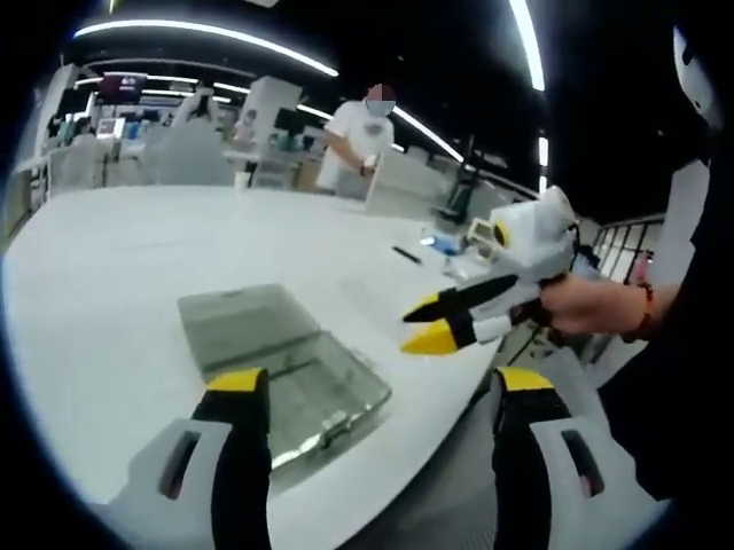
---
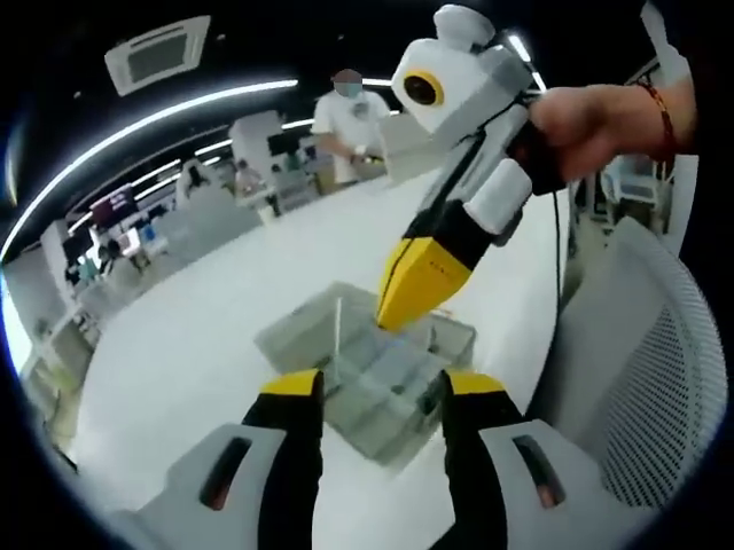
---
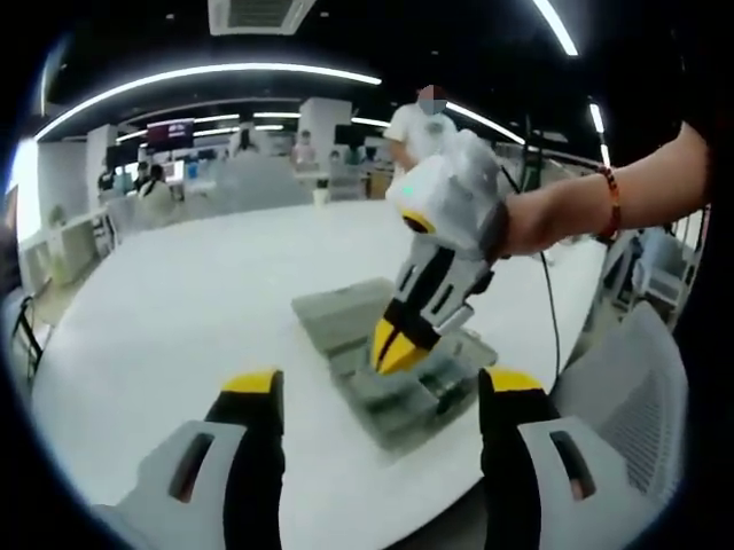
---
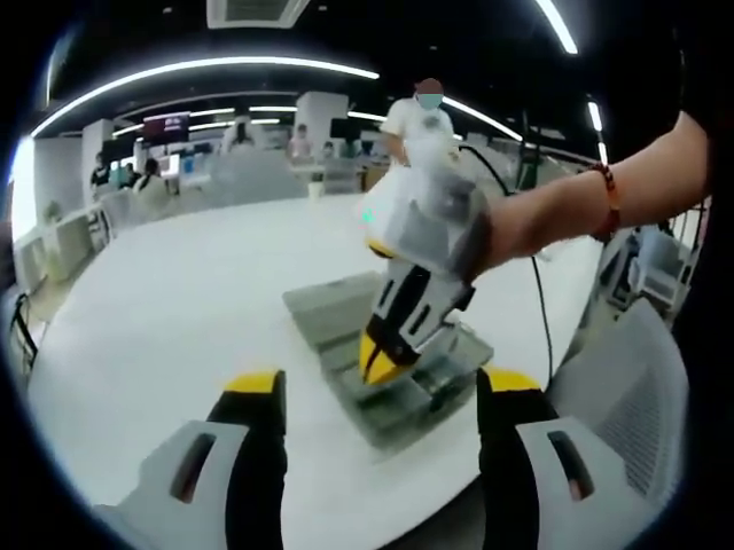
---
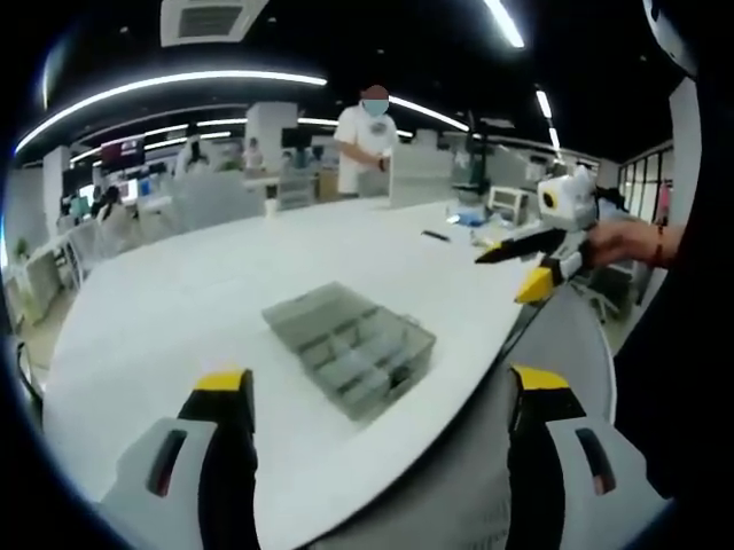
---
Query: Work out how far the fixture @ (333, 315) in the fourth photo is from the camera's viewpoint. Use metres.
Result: 0.314 m.
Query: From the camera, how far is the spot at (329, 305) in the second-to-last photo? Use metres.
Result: 0.335 m.
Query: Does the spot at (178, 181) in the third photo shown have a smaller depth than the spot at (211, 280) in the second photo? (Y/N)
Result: N.
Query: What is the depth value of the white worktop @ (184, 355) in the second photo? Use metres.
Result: 0.341 m.
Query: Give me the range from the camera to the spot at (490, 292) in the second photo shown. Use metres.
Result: 0.348 m.
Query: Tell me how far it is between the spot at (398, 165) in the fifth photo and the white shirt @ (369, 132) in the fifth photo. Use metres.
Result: 0.568 m.
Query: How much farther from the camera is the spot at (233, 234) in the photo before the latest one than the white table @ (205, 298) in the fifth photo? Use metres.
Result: 0.184 m.
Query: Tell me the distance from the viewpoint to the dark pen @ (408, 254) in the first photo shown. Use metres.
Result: 0.823 m.
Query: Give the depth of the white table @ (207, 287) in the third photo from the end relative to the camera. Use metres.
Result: 0.413 m.
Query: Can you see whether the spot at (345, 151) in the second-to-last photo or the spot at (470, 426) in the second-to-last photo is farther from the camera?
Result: The spot at (345, 151) in the second-to-last photo.
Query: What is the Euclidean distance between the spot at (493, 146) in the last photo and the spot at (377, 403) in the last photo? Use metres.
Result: 5.608 m.
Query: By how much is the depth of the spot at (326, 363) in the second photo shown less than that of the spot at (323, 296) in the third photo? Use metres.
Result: 0.115 m.
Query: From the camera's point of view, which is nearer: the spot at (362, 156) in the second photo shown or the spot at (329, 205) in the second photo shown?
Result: The spot at (329, 205) in the second photo shown.
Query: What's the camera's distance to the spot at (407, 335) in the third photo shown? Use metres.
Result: 0.192 m.
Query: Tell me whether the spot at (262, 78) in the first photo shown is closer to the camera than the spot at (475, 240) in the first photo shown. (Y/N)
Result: N.
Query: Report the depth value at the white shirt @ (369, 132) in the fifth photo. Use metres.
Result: 1.590 m.
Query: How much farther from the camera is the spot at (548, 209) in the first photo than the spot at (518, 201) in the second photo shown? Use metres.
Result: 0.065 m.
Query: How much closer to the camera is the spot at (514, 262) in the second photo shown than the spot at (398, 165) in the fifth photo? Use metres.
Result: 0.860 m.
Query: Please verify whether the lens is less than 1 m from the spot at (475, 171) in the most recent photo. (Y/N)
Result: N.
